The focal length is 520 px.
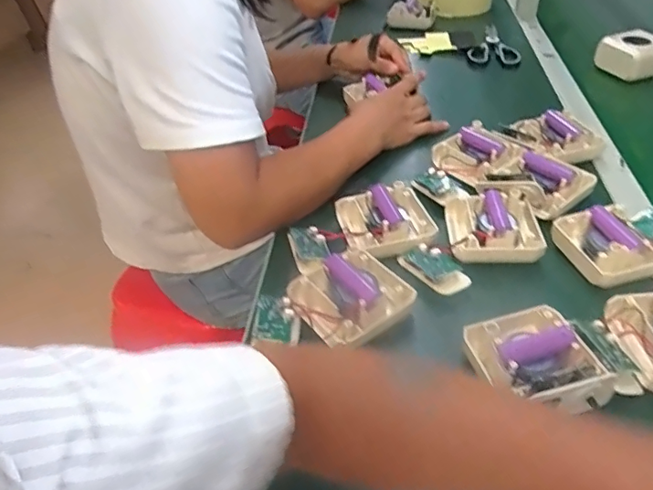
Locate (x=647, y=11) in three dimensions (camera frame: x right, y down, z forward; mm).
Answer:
(958, -696, 1478)

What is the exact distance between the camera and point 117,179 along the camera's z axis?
66.4cm

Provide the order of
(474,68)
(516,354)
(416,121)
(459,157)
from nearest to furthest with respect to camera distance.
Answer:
(516,354) → (459,157) → (416,121) → (474,68)

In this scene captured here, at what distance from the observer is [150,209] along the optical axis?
2.321 ft

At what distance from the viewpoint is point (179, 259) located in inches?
30.13

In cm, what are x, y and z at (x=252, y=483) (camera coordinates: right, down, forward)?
(-3.6, 11.6, 25.8)

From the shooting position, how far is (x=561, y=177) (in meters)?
0.59

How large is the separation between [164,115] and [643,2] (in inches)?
62.51

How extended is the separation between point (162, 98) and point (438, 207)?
12.79 inches

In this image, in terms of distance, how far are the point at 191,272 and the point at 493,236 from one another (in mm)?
464

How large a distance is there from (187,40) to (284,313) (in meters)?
0.29

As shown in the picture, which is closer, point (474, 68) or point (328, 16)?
point (474, 68)

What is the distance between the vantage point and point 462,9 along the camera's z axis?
1.24 m

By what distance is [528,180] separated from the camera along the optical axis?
56.2 centimetres

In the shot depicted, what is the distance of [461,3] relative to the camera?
1.23 meters

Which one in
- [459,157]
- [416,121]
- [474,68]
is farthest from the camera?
[474,68]

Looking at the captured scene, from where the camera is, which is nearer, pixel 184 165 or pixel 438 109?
pixel 184 165

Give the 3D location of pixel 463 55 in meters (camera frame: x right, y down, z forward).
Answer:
(0.270, -0.374, 0.994)

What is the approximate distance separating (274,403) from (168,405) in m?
0.06

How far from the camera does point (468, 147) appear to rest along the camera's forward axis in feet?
2.18

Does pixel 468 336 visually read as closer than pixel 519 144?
Yes

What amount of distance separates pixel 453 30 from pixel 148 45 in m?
0.80

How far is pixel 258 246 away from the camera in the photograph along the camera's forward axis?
80.4 centimetres
